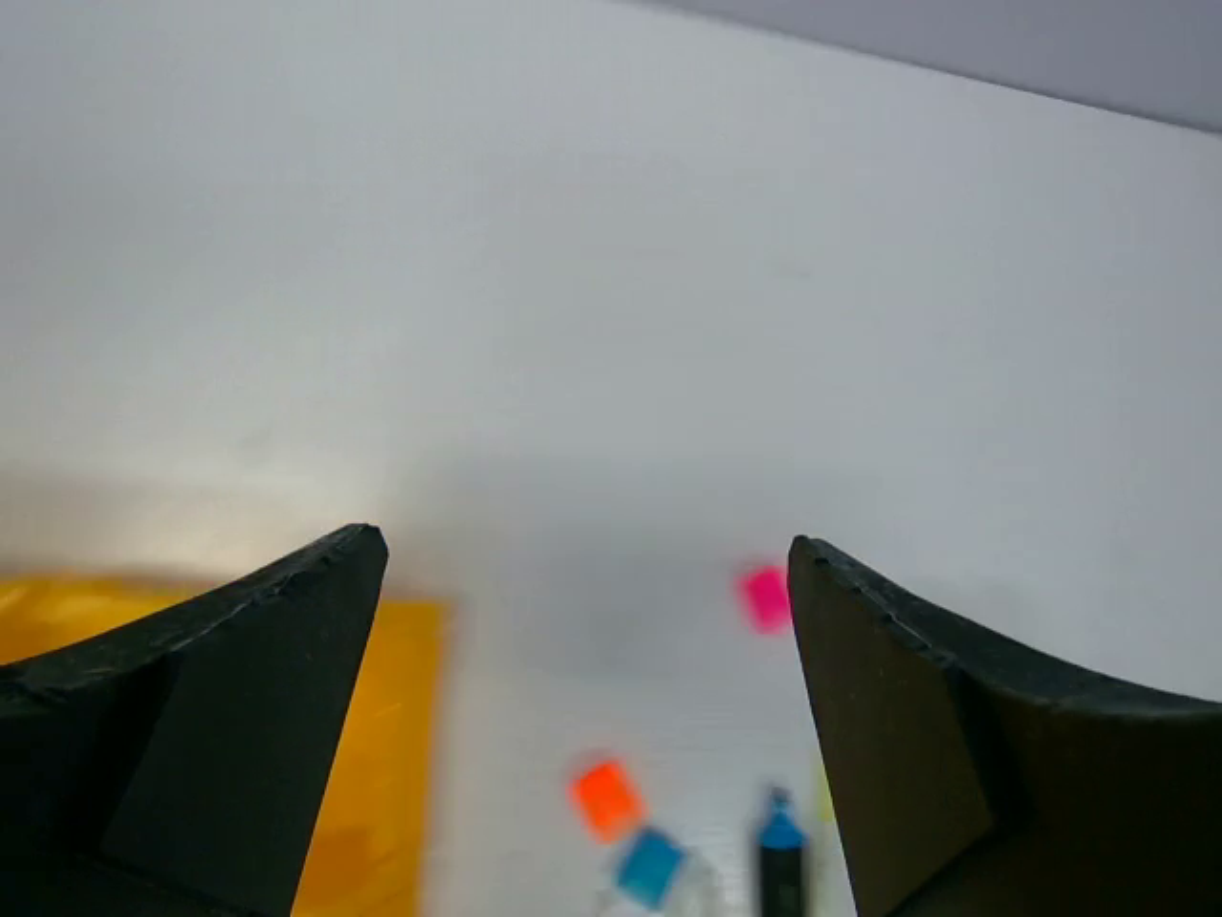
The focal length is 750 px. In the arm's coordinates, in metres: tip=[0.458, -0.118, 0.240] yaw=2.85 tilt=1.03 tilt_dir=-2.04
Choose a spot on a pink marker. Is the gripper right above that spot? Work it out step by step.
Pink marker: at (766, 593)
Spot straight below the gripper: (474, 553)
Gap right in the picture ≈ 0.156 m
Gap up in the picture ≈ -0.021 m
Picture right, in the arm's axes = (cos(yaw), sin(yaw)) = (cos(2.85), sin(2.85)) = (-0.958, 0.287)
Picture up, in the arm's axes = (-sin(yaw), cos(yaw)) = (-0.287, -0.958)
Move = gap right × picture right + gap up × picture up = 0.156 × (-0.958, 0.287) + (-0.021) × (-0.287, -0.958) = (-0.143, 0.065) m
Goal = tip + move = (0.458, -0.118) + (-0.143, 0.065) = (0.315, -0.053) m
Length of the move = √((-0.143)² + 0.065²) = 0.157 m
Lined up (within 0.02 m)? 0.157 ≥ 0.02, so no
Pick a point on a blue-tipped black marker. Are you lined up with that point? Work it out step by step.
Blue-tipped black marker: at (783, 841)
Spot straight below the gripper: (474, 553)
Gap right in the picture ≈ 0.159 m
Gap up in the picture ≈ -0.147 m
Picture right, in the arm's axes = (cos(yaw), sin(yaw)) = (cos(2.85), sin(2.85)) = (-0.958, 0.287)
Picture up, in the arm's axes = (-sin(yaw), cos(yaw)) = (-0.287, -0.958)
Move = gap right × picture right + gap up × picture up = 0.159 × (-0.958, 0.287) + (-0.147) × (-0.287, -0.958) = (-0.110, 0.186) m
Goal = tip + move = (0.458, -0.118) + (-0.110, 0.186) = (0.348, 0.068) m
Length of the move = √((-0.110)² + 0.186²) = 0.216 m
Lined up (within 0.02 m)? 0.216 ≥ 0.02, so no
